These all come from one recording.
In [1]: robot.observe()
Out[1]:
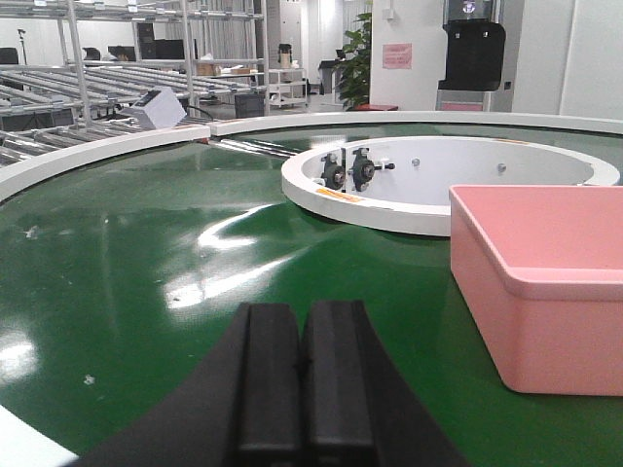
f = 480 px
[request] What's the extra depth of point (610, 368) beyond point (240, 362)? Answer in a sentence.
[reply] With point (240, 362) set to zero depth, point (610, 368) sits at 0.250 m.
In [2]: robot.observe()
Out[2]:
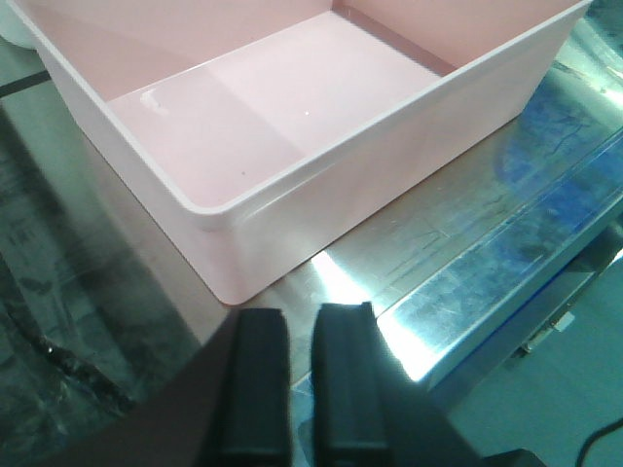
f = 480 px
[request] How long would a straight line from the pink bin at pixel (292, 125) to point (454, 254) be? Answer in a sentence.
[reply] The distance of the pink bin at pixel (292, 125) from point (454, 254) is about 0.157 m.
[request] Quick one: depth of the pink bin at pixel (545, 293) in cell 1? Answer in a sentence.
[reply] Relative to the camera, the pink bin at pixel (545, 293) in cell 1 sits at a depth of 0.321 m.
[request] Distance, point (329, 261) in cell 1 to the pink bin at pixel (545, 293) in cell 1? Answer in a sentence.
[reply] Measured in 3D, the distance from point (329, 261) in cell 1 to the pink bin at pixel (545, 293) in cell 1 is 0.292 m.
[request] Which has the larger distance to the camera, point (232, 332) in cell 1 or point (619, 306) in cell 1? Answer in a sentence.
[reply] In terms of distance to the camera, between point (232, 332) in cell 1 and point (619, 306) in cell 1 the larger belongs to point (619, 306) in cell 1.
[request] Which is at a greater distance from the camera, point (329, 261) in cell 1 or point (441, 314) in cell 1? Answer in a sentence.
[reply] From the camera's viewpoint, the farther of point (329, 261) in cell 1 and point (441, 314) in cell 1 is point (329, 261) in cell 1.
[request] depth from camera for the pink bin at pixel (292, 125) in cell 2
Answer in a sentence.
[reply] The distance from the camera to the pink bin at pixel (292, 125) in cell 2 comes out to 0.376 m.
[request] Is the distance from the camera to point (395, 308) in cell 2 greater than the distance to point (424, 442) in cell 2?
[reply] Yes
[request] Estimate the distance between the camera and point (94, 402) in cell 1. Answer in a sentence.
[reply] The distance from the camera to point (94, 402) in cell 1 is 0.356 m.
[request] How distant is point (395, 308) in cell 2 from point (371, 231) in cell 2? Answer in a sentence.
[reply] The direct distance between point (371, 231) in cell 2 and point (395, 308) in cell 2 works out to 0.057 m.
